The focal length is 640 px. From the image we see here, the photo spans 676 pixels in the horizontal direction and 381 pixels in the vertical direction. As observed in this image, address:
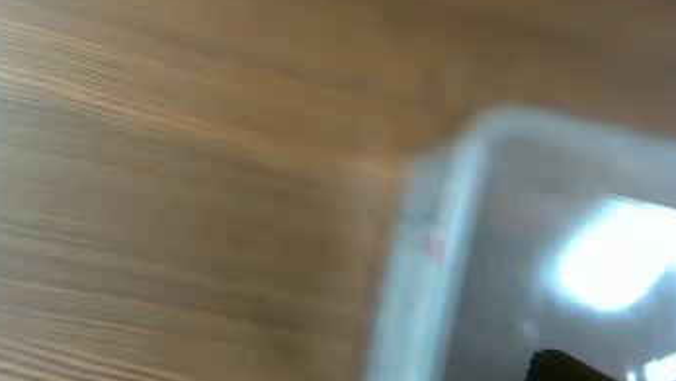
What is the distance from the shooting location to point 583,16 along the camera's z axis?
390 mm

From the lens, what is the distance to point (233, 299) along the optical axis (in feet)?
1.087

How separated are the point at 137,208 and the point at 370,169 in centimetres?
12.7

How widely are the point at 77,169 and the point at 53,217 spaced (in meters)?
0.028

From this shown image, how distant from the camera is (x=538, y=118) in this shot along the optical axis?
1.246 feet

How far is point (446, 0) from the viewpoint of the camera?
36.8 centimetres

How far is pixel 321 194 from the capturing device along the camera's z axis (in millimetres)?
345

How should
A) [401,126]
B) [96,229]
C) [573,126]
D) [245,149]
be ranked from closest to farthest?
[96,229], [245,149], [401,126], [573,126]

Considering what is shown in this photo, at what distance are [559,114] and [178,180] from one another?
218mm

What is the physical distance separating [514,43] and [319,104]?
0.120 metres

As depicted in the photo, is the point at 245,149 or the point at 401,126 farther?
the point at 401,126

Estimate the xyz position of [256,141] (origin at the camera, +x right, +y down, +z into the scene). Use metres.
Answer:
(-0.044, -0.026, 0.337)

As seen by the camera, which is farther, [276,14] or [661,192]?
[661,192]

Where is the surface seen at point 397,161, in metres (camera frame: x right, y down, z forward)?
(0.031, -0.016, 0.357)

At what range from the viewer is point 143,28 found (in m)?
0.323

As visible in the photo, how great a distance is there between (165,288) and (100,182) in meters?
0.064

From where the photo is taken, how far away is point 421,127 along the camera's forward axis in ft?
1.186

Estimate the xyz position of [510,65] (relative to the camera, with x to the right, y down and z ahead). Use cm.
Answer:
(9.6, -7.1, 37.7)

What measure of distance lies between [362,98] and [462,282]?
0.114 metres

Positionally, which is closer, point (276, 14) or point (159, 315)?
point (159, 315)

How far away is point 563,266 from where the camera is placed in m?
0.380

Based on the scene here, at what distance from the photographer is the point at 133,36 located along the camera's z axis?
321mm

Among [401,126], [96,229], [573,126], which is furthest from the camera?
[573,126]
